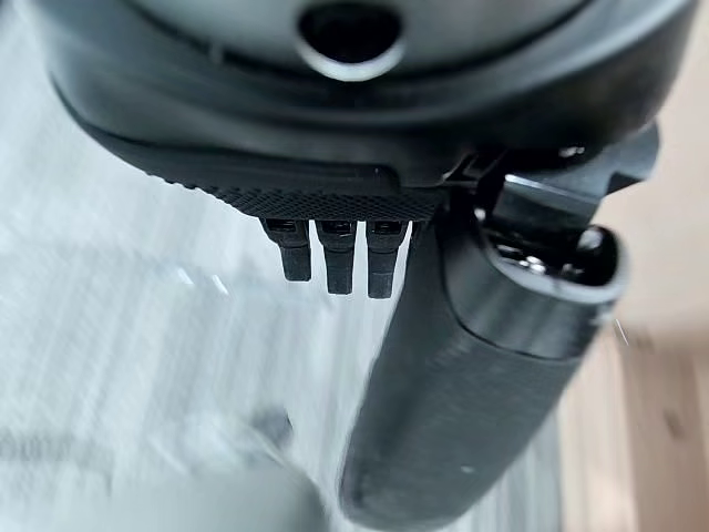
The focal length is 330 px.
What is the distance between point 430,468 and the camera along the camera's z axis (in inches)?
3.43

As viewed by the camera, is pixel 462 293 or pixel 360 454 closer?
pixel 462 293

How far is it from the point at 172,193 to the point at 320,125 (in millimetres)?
589

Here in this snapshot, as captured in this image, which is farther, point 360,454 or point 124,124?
point 360,454

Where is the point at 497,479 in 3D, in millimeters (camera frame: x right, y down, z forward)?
(34, 54, 90)

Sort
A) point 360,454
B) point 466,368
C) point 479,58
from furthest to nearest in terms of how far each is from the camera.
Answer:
point 360,454
point 466,368
point 479,58

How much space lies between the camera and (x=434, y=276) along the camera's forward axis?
0.066 metres

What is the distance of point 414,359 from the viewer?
0.242 ft

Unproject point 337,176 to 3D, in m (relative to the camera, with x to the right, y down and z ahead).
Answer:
(-0.006, -0.018, 0.061)

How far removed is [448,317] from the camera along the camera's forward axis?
65 millimetres

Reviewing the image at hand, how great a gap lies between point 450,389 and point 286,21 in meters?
0.068

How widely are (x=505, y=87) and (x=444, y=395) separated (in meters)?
0.057

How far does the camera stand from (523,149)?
0.053 meters

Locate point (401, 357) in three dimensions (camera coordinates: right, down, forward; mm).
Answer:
(7, 18, 78)

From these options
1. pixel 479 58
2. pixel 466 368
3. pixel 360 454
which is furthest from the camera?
pixel 360 454

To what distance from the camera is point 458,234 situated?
0.061m

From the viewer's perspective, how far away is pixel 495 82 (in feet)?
0.147

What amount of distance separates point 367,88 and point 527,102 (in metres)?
0.022

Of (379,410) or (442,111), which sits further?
(379,410)

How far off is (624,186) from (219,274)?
0.559 m

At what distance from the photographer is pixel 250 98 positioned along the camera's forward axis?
0.161 ft

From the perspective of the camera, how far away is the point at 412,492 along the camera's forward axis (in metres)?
0.094

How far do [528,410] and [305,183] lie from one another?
0.063 metres
